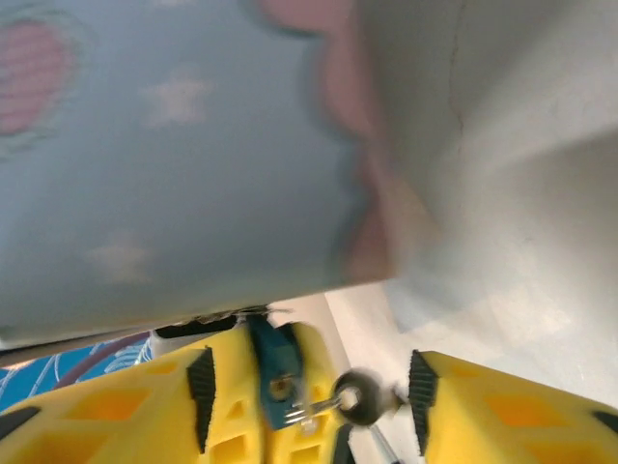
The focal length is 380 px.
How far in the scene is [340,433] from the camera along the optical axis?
12.3 centimetres

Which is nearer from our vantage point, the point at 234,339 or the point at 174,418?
the point at 174,418

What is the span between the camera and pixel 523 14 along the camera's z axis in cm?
8.2

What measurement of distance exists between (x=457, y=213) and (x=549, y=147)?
0.177 ft

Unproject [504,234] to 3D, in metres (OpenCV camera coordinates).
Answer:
(0.062, 0.001, 0.118)

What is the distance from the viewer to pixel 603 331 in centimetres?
9.3

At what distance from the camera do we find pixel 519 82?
9.0 centimetres

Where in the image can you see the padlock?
(359, 398)

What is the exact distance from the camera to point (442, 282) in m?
0.17

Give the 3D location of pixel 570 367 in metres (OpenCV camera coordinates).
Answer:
(0.077, 0.040, 0.109)

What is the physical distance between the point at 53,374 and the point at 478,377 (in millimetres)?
835

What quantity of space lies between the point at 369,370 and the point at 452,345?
1.106 ft

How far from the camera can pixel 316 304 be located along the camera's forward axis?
0.74 meters

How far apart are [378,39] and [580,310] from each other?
12.0cm

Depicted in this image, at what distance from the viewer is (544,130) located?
8.9 cm

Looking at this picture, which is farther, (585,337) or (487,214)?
(487,214)

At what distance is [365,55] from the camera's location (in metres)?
0.17

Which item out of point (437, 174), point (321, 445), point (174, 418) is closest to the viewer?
point (174, 418)
